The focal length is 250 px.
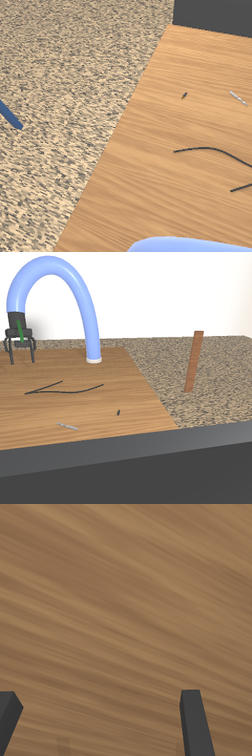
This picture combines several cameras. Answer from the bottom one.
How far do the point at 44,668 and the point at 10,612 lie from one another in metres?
0.046

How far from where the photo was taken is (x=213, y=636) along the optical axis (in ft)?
0.597

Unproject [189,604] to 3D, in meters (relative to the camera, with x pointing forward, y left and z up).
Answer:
(0.172, -0.045, 0.018)

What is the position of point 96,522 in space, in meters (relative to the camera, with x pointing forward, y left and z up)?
(0.150, 0.017, 0.065)

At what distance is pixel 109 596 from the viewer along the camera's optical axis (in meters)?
0.168

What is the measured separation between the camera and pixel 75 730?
20.9 cm

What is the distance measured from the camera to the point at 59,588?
0.164 metres

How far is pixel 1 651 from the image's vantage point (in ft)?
0.587

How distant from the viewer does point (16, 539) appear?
0.500 feet

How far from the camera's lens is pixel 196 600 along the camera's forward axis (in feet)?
0.560

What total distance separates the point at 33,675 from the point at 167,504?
148 mm

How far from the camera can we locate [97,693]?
196 mm

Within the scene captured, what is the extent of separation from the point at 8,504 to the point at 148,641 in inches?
4.74

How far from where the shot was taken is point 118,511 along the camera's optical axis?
148mm

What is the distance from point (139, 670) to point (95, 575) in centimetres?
7.8

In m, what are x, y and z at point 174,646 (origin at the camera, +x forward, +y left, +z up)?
(0.184, -0.036, -0.012)
